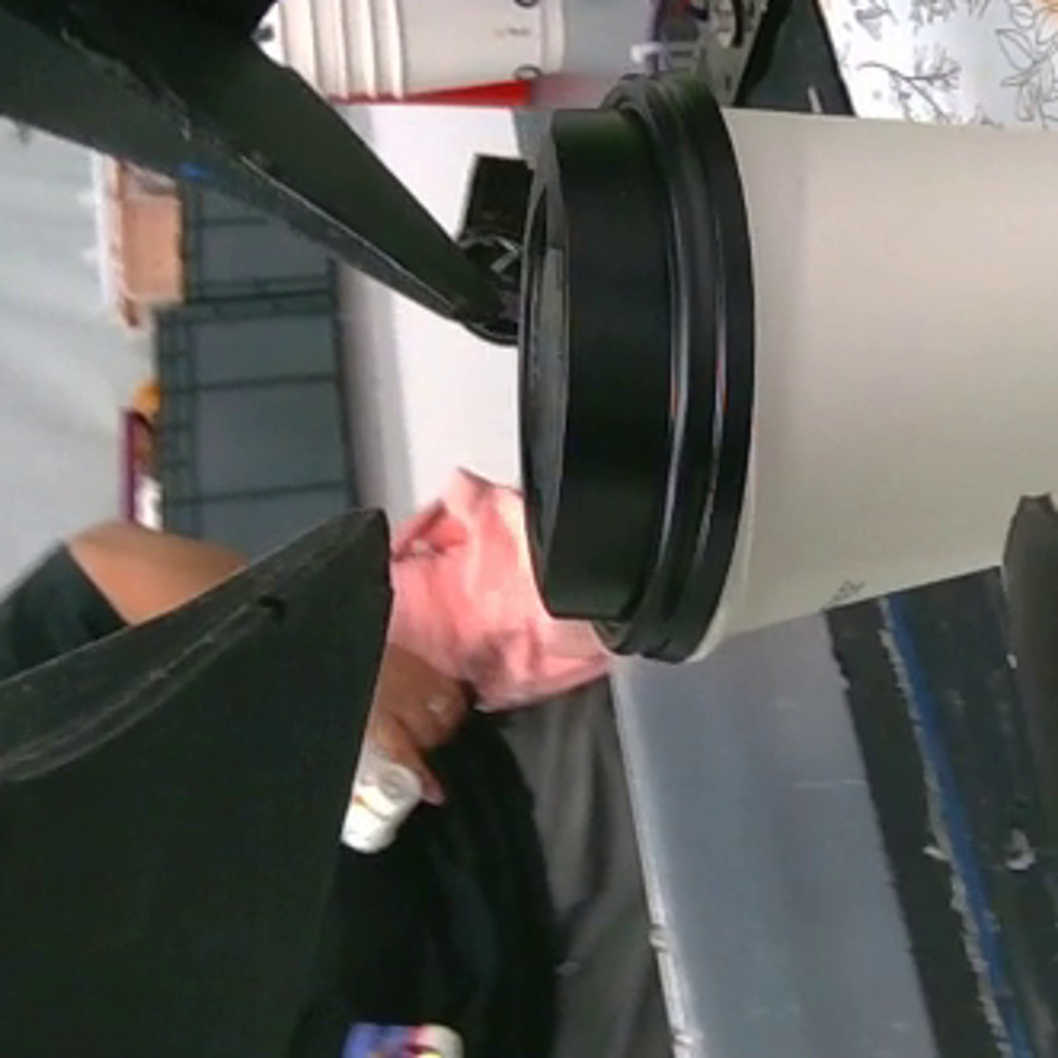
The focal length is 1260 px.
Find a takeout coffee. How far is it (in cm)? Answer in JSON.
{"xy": [826, 337], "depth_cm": 16.3}
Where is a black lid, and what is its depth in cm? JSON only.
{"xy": [634, 346], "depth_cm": 15.9}
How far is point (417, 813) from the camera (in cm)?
104.6
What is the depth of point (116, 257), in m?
2.398
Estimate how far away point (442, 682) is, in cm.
108.9
